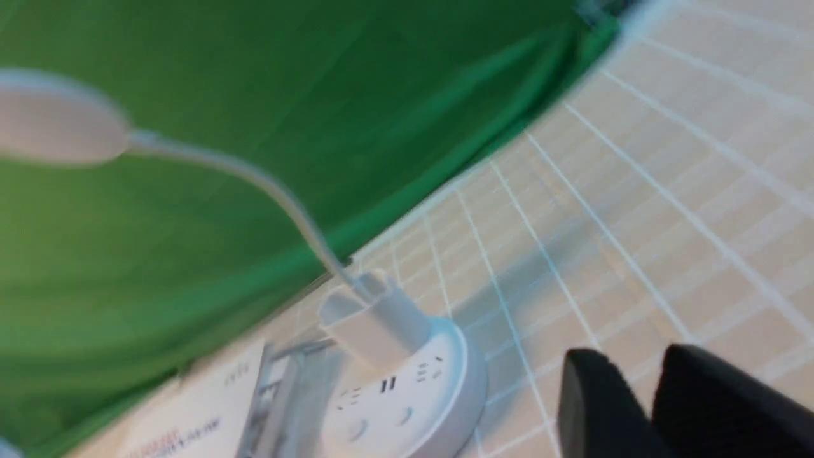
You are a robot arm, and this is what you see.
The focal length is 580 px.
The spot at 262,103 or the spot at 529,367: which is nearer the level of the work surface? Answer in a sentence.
Of the spot at 262,103 and the spot at 529,367, the spot at 529,367 is lower.

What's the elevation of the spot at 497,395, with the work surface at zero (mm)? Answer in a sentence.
Measured up from the work surface, the spot at 497,395 is at 0 millimeters.

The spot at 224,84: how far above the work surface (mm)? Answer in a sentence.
Relative to the work surface, the height of the spot at 224,84 is 243 millimeters.

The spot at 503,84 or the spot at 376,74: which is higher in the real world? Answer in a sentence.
The one that's higher is the spot at 376,74.

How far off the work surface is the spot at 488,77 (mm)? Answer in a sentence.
Relative to the work surface, the height of the spot at 488,77 is 62 millimeters.

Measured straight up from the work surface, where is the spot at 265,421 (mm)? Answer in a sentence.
Measured up from the work surface, the spot at 265,421 is at 44 millimeters.

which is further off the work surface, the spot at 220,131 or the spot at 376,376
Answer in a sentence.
The one that's higher is the spot at 220,131.

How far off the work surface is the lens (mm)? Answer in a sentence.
The camera is 287 millimeters above the work surface.

